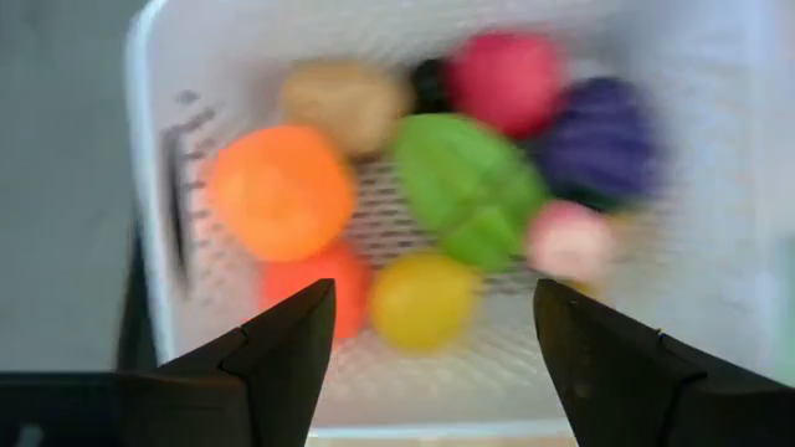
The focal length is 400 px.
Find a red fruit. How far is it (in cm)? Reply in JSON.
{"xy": [506, 63], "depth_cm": 15.9}
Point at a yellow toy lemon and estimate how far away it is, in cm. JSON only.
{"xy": [426, 289], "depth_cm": 15.7}
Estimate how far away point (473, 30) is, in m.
0.165
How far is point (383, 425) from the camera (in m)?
0.123
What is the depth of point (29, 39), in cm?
21.9
